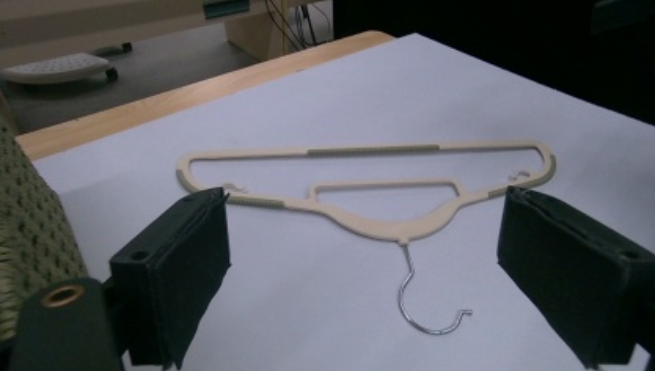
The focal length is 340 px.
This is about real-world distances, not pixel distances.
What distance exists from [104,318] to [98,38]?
4.887 feet

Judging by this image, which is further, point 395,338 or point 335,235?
point 335,235

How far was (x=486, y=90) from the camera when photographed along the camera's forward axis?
19.71 inches

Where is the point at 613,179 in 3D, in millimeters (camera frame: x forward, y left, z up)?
(364, -309, 6)

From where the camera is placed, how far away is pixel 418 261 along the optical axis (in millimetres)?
281

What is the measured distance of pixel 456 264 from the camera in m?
0.280

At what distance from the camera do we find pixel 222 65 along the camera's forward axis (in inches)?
72.35

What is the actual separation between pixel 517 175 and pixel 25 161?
1.446ft

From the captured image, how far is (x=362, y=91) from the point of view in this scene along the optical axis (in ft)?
1.575

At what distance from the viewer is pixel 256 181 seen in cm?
34.1

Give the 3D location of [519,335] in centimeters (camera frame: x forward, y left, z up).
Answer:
(23.9, -13.6, -10.6)

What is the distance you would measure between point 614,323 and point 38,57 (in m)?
1.535

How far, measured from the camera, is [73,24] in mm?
1136

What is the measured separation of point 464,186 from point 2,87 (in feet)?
6.821

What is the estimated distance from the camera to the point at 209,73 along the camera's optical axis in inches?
69.48

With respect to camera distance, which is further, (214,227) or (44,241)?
(44,241)

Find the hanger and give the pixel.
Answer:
(373, 151)

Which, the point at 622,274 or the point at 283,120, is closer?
the point at 622,274
